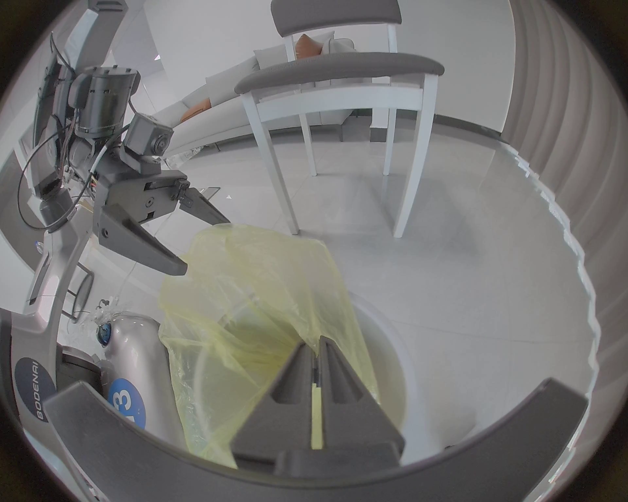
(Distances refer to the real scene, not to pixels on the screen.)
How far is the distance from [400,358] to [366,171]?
2.588ft

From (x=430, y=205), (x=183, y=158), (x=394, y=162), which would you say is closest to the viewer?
(x=430, y=205)

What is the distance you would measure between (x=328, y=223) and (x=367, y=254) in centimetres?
17.8

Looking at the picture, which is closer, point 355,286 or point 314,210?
point 355,286

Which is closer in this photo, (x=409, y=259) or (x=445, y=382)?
(x=445, y=382)

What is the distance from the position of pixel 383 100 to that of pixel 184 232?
90.7 cm

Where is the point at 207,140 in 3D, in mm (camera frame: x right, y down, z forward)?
(-1004, -1034, 1253)

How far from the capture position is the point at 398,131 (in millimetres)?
1030

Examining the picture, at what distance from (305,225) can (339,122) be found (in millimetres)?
793

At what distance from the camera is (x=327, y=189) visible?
0.697m

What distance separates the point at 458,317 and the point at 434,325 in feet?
0.233

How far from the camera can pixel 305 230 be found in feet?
1.891

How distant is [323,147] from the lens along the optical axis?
98.4 centimetres

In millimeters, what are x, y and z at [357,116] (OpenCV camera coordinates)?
(429, -1323, 1378)

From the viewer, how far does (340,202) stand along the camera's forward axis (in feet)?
2.079

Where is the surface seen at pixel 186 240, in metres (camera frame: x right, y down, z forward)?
(-0.583, -0.047, 0.663)

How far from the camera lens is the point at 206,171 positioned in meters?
1.153

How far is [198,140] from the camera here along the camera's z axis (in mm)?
1267

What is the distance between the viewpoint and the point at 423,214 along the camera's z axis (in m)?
0.530

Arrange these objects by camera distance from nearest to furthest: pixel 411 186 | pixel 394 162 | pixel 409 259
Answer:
pixel 411 186 → pixel 409 259 → pixel 394 162

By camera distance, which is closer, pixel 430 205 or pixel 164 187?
pixel 164 187

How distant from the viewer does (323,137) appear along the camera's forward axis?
1102mm

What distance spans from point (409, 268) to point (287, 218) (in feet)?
1.281
